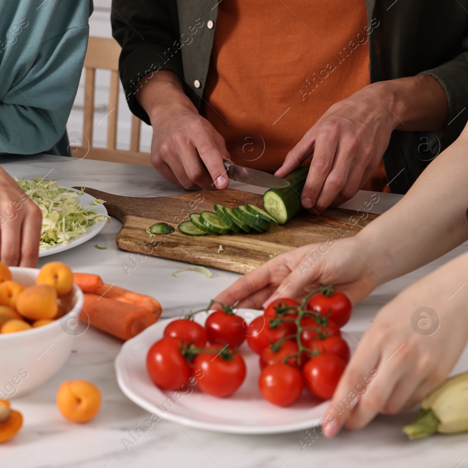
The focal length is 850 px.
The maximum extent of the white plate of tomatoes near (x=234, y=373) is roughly 8.0 inches.
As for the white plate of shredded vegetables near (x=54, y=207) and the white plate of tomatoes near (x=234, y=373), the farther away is the white plate of shredded vegetables.
